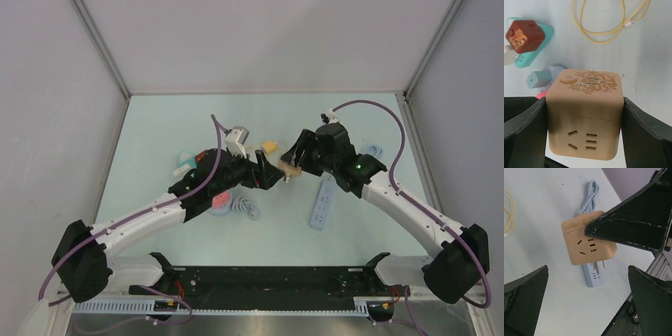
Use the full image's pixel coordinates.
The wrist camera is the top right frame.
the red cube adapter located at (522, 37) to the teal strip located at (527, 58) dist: 10.5 cm.
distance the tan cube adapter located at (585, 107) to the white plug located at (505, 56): 37.5 cm.
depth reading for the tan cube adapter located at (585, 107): 11.9 cm.
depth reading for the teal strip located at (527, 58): 46.8 cm.
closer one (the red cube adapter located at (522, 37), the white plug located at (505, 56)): The red cube adapter.
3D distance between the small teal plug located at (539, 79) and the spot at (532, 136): 30.5 cm.
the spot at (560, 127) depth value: 12.8 cm.
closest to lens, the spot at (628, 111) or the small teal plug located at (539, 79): The spot at (628, 111).
